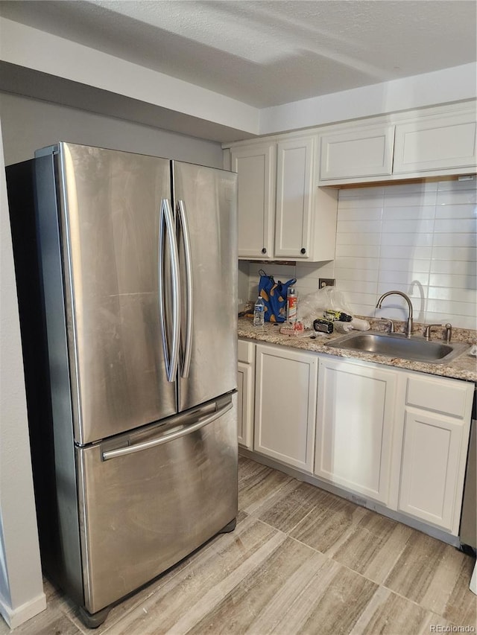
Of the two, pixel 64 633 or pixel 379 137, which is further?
pixel 379 137

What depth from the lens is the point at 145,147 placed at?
2639mm

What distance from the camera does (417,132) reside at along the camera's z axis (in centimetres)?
222

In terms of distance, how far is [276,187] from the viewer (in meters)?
2.86

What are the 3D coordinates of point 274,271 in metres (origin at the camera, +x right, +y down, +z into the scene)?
(0.27, -0.35, 3.28)

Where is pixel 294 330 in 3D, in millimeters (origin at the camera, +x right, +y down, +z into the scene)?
(343, 82, 2631)

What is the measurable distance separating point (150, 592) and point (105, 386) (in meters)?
0.97

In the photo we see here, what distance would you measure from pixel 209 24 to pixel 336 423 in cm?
198

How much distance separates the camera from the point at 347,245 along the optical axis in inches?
113

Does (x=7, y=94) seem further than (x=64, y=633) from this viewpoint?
Yes

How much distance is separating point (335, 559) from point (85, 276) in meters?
1.70

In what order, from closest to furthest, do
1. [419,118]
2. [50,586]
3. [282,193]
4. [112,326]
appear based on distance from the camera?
[112,326] → [50,586] → [419,118] → [282,193]

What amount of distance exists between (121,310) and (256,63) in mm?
1392

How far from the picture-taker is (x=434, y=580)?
190cm

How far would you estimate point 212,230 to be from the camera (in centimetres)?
184

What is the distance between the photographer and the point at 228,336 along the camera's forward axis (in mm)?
1985

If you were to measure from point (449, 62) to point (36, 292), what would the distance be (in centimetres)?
209

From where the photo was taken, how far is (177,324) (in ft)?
5.62

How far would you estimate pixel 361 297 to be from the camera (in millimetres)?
2854

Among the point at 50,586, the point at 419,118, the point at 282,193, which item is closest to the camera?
the point at 50,586

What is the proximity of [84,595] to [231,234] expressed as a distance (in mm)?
1556

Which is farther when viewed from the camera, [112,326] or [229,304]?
[229,304]

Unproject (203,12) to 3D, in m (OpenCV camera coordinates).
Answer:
(-0.13, -1.15, 1.63)
